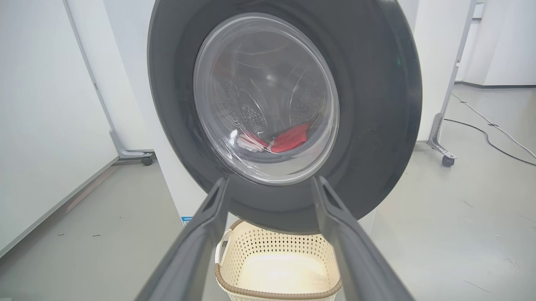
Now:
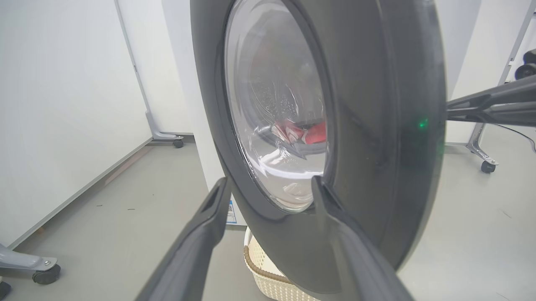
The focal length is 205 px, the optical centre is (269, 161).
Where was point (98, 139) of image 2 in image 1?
[56, 163]
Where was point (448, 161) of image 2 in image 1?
[413, 158]
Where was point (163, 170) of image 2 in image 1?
[131, 190]
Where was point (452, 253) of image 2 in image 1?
[421, 247]
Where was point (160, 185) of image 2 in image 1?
[128, 207]
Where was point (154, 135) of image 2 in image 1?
[120, 154]
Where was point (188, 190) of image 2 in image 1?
[158, 210]
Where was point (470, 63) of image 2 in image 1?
[422, 67]
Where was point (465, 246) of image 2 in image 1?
[432, 238]
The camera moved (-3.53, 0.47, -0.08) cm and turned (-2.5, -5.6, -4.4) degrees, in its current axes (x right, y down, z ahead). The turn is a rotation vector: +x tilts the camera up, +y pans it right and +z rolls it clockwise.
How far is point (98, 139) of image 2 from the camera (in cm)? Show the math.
In image 1: (56, 163)
Lens distortion: too large to triangulate
Depth by eye ≈ 92.2 cm
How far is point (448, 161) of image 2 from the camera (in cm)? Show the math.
In image 1: (413, 158)
Lens distortion: small
Corrected for the turn = (413, 158) rotated by (2.5, 5.6, 4.4) degrees = (445, 161)
Disparity in x = 445 - 448 = -3 px, too small to triangulate
Depth by eye ≈ 105.7 cm
